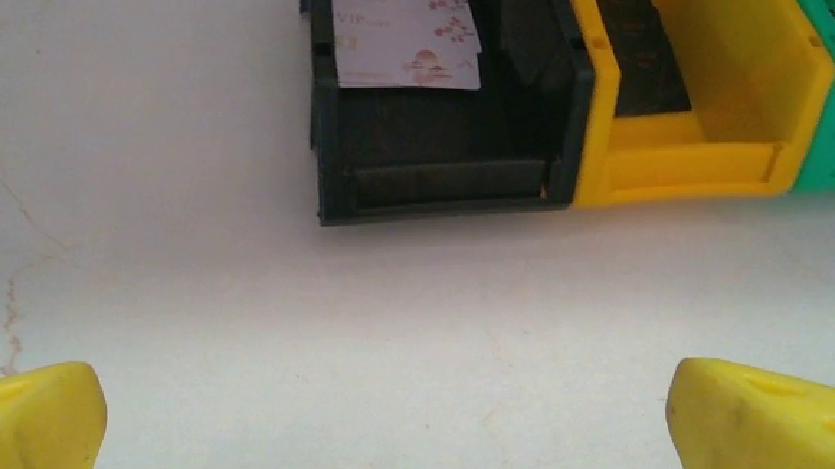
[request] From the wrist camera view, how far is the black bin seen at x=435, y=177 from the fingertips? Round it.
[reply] 16 cm away.
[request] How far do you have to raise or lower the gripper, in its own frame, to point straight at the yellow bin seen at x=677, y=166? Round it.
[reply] The gripper's vertical error to the yellow bin seen at x=677, y=166, expressed in its own frame, is 4 cm down.
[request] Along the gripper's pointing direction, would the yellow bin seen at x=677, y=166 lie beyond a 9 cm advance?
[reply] yep
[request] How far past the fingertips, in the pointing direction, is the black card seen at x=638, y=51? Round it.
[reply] Looks like 27 cm.
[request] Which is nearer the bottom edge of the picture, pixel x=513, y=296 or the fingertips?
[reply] The fingertips are nearer the bottom of the picture than pixel x=513, y=296.
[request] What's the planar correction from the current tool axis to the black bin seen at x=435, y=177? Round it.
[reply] Aligning the claw with the black bin seen at x=435, y=177 in the tool frame takes 2 cm right and 4 cm down.
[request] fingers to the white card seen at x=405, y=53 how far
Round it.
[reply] Around 25 cm to the white card seen at x=405, y=53.
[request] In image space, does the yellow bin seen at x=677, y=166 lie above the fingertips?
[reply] Yep.
